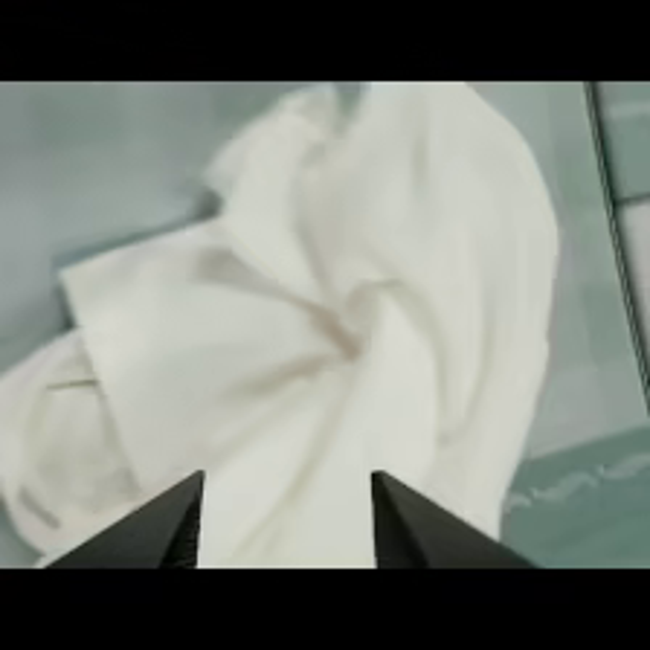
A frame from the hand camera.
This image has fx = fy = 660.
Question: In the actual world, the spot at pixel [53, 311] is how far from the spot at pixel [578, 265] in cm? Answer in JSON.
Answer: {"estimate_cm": 25.7}

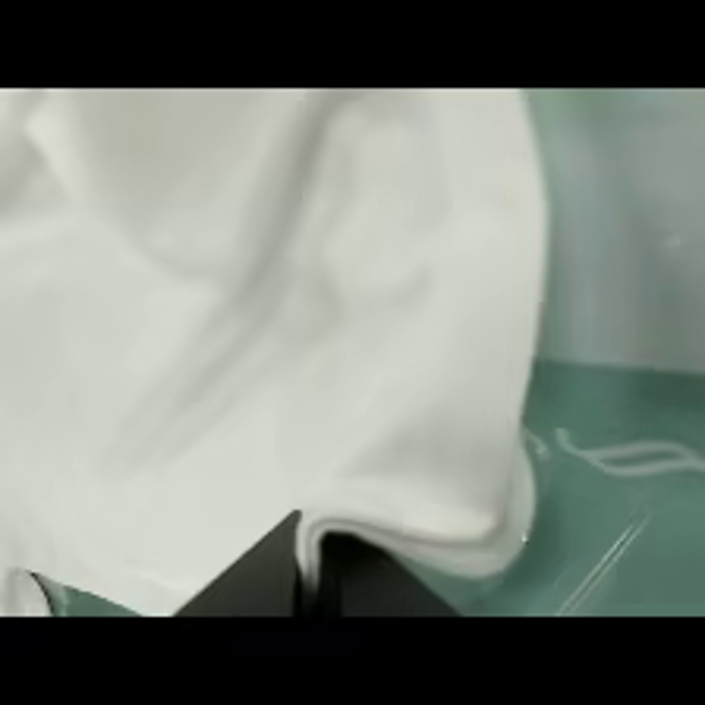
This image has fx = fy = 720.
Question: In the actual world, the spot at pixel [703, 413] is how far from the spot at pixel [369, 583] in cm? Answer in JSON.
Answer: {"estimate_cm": 7.4}

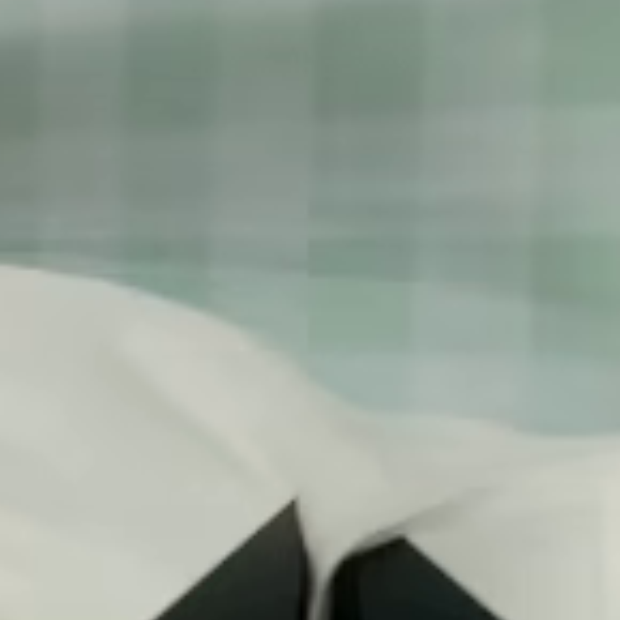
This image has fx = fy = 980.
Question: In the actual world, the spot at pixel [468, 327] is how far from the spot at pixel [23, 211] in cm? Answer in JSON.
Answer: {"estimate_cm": 19.4}

